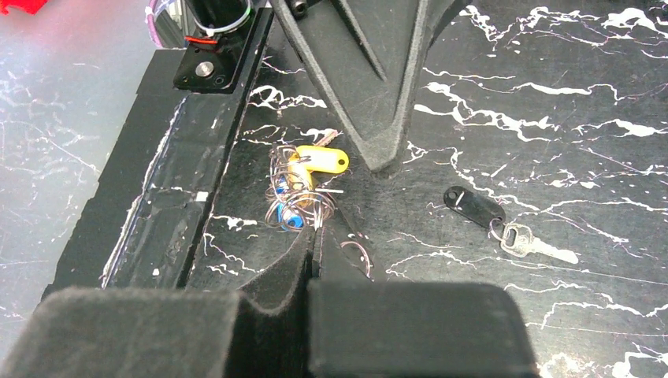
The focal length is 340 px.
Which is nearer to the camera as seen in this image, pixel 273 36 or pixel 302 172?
pixel 302 172

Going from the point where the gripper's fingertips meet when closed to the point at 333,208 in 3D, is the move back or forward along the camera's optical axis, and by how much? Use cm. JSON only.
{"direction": "forward", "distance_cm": 13.7}

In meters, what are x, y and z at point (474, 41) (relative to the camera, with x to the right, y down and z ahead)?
(0.139, -0.150, 0.336)

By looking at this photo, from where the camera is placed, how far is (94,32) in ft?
1.395

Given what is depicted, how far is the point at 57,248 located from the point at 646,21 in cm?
58.4

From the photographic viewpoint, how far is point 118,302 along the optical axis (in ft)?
0.108

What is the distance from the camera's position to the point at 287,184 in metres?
0.301

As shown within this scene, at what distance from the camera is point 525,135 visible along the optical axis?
28.9 cm

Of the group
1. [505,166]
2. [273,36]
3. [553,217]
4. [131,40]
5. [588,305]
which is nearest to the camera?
[588,305]

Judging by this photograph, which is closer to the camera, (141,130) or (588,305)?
(588,305)

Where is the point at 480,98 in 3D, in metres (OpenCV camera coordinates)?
(0.132, -0.085, 0.309)

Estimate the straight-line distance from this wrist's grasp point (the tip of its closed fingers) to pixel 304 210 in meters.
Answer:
0.141

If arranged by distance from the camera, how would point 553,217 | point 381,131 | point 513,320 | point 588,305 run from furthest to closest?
point 553,217, point 588,305, point 381,131, point 513,320

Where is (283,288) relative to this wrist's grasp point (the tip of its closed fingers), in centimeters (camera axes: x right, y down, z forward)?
(-0.4, 0.5, -6.9)

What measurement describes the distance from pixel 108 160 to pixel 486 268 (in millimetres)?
361

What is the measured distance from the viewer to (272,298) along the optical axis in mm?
39

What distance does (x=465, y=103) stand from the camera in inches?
12.19

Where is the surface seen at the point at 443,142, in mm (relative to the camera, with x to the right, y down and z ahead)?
(94, -44, 297)

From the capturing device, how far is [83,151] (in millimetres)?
348

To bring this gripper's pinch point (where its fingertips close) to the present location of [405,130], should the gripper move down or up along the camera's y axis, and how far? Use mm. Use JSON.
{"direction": "up", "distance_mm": 42}

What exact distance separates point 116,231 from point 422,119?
0.965 ft

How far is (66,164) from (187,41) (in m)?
0.183

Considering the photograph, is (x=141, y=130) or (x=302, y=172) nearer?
(x=302, y=172)

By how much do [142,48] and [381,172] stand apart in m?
0.396

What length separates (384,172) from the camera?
5.33 inches

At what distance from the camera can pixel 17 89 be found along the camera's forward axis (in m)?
0.402

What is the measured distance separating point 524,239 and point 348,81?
198 mm
